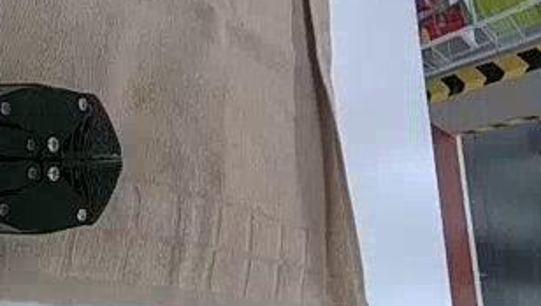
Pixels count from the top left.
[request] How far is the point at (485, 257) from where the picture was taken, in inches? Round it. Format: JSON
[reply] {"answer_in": 118}
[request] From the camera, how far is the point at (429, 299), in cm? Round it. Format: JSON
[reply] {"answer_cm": 44}
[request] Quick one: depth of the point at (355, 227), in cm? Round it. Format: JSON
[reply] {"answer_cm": 36}
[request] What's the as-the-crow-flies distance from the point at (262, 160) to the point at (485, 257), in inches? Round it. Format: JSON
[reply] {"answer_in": 128}
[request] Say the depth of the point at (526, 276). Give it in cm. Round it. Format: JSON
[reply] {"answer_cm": 364}
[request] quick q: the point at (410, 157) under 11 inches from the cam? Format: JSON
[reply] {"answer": false}
